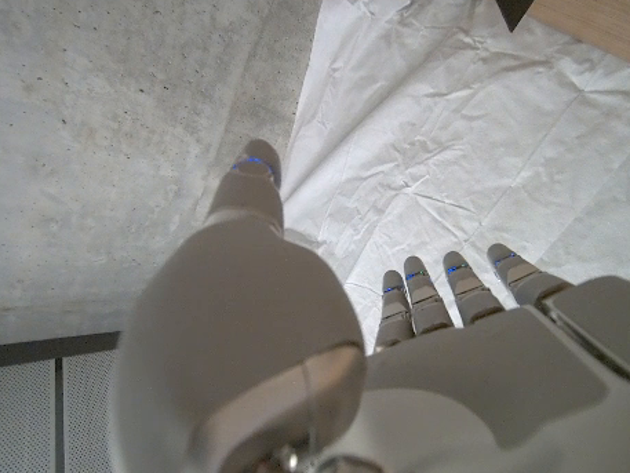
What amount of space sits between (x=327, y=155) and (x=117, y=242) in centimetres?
78.9

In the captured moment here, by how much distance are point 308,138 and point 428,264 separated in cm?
59.3

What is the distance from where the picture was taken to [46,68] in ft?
2.65

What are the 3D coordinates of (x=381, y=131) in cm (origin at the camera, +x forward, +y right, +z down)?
(75.4, 17.0, -23.8)

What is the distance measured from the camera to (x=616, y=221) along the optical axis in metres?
0.39

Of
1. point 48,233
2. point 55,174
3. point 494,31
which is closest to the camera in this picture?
point 494,31

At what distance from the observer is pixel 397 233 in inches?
27.45

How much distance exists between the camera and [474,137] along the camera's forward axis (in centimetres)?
56.5

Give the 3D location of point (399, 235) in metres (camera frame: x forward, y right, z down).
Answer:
(0.692, 0.200, -0.003)

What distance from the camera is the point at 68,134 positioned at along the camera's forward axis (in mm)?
910

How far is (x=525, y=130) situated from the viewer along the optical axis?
0.50m

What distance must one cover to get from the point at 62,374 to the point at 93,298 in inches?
10.35

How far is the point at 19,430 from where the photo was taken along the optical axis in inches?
43.33

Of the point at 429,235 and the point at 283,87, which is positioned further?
the point at 283,87

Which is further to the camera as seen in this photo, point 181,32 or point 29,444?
point 29,444

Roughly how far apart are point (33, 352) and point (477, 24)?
1668 mm

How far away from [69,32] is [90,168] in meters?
0.32

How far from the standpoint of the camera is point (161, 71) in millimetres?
907

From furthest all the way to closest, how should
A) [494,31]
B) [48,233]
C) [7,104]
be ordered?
[48,233]
[7,104]
[494,31]

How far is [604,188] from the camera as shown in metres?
0.40

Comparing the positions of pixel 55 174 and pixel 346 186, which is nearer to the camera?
pixel 346 186

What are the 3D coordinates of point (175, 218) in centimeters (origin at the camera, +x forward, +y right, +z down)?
(122.1, -49.3, -5.6)

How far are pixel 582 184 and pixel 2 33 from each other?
1123 millimetres
